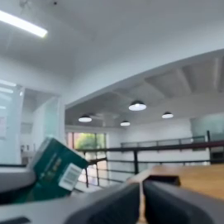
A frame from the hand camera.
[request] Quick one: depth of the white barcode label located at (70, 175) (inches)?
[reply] Approximately 8.5 inches.
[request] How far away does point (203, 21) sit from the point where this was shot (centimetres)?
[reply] The depth is 130.4 centimetres.
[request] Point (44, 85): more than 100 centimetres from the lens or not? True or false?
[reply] true
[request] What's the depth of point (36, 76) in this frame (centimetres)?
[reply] 320.1 centimetres.
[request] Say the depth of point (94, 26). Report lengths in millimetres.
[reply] I'd estimate 2812 millimetres.
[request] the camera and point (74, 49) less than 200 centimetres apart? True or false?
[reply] false
